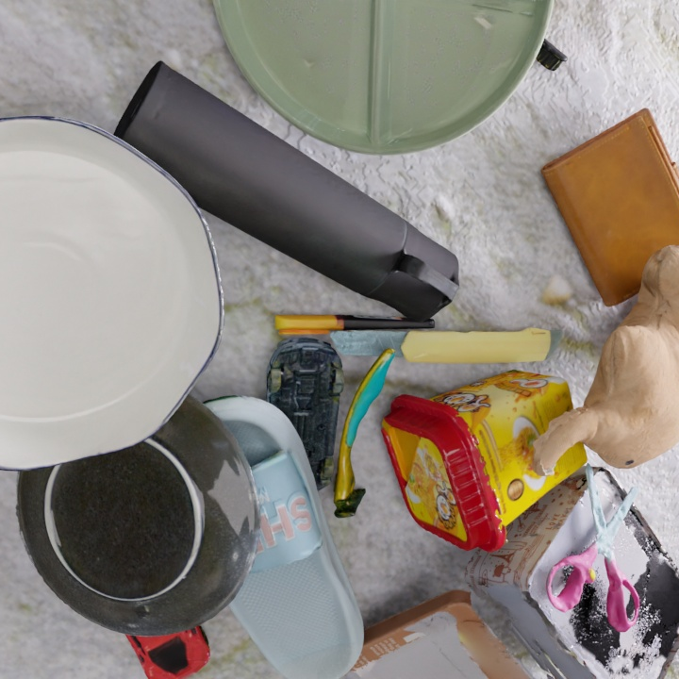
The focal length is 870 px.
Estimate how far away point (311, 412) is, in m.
0.623
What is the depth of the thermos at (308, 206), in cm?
58.0
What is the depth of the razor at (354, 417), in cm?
64.5
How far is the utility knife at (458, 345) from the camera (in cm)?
67.0
